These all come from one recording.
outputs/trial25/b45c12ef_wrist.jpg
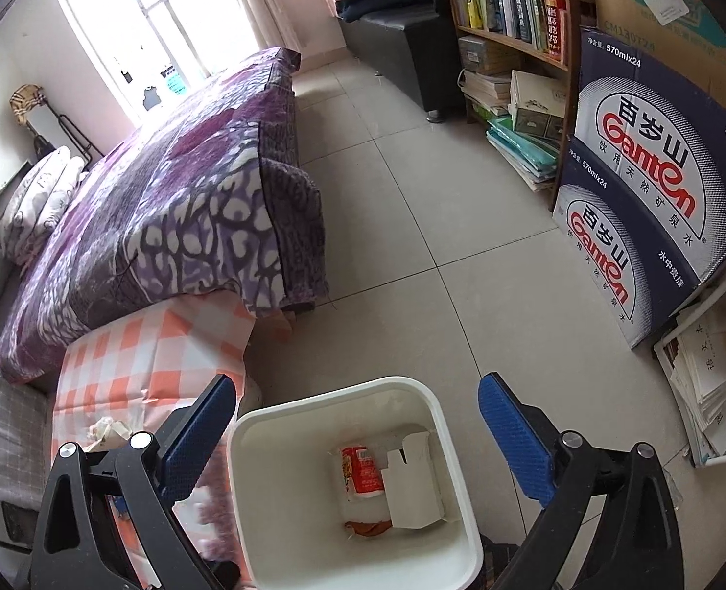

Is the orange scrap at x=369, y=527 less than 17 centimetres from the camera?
no
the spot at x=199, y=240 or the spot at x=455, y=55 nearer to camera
spot at x=199, y=240
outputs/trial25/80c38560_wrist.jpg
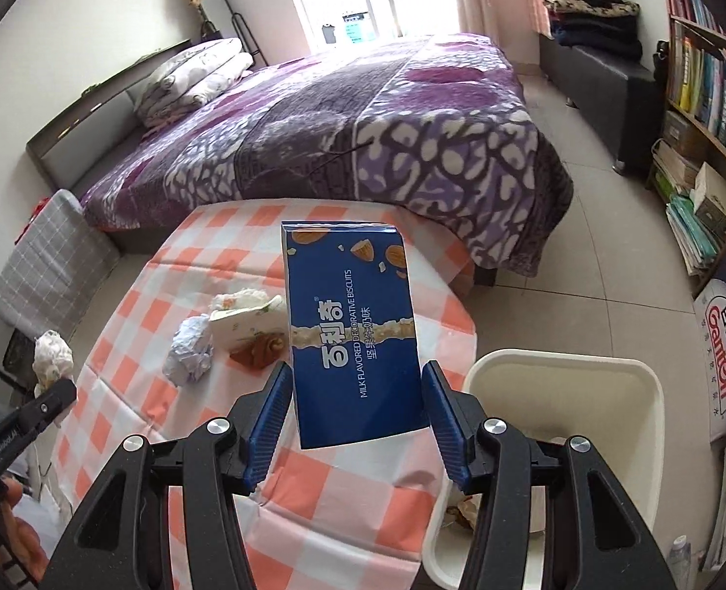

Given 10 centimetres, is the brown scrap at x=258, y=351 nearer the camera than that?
no
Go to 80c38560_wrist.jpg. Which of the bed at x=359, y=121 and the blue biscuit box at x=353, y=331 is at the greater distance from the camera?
bed
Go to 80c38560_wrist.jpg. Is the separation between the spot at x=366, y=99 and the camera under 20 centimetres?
no
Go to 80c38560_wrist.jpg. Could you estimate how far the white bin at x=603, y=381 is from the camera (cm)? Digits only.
22.9
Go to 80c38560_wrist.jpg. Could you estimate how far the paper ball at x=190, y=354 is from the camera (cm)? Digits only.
29.2
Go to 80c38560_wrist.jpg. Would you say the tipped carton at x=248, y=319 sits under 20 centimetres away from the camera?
no
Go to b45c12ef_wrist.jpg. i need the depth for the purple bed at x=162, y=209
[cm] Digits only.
39.4
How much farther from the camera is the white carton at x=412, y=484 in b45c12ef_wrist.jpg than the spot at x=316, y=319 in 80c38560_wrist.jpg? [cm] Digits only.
27.5
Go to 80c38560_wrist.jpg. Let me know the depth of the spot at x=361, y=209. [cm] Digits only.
43.5
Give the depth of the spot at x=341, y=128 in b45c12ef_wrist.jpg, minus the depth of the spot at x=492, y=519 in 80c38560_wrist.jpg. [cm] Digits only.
102.7
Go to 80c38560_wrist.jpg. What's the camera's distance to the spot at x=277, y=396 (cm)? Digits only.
9.1
